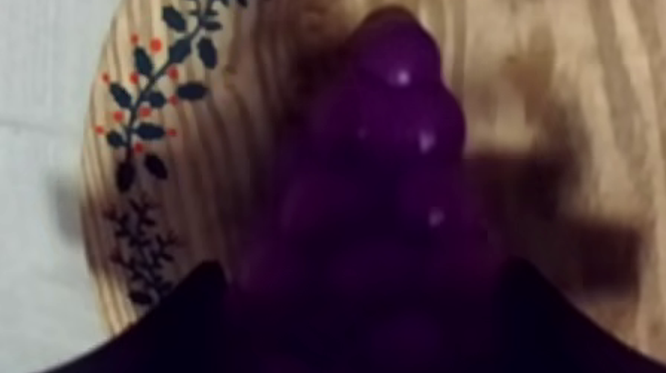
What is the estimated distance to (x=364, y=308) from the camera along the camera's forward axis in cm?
10.1

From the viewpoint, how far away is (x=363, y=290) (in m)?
0.101

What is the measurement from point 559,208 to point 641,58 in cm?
3.9

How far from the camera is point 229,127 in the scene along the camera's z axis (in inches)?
5.10

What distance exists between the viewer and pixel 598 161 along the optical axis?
0.389 ft

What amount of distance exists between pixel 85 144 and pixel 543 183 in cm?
11.1

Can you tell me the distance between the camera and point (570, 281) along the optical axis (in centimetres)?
13.0

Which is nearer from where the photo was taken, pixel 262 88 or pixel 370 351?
pixel 370 351

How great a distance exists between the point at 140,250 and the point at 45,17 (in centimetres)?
6.5

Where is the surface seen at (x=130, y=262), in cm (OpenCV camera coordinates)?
(-5.4, 2.1, 14.7)

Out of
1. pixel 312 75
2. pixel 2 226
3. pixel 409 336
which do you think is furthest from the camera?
pixel 2 226

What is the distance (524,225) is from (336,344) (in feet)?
0.173

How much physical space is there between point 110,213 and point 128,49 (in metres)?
0.043

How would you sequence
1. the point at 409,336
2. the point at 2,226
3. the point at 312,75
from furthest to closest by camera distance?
1. the point at 2,226
2. the point at 312,75
3. the point at 409,336

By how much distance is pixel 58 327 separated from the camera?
16.5 cm

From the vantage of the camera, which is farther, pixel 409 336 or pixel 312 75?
pixel 312 75

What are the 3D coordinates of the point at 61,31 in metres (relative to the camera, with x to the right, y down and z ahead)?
(-0.069, -0.038, 0.131)

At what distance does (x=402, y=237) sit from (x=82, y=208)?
0.090 m

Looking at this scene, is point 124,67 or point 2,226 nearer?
point 124,67

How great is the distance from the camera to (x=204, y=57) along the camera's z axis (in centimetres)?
12.4

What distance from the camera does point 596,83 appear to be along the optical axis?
113mm

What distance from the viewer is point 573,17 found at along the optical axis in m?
0.108

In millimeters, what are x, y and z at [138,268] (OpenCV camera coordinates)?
(-52, 22, 148)
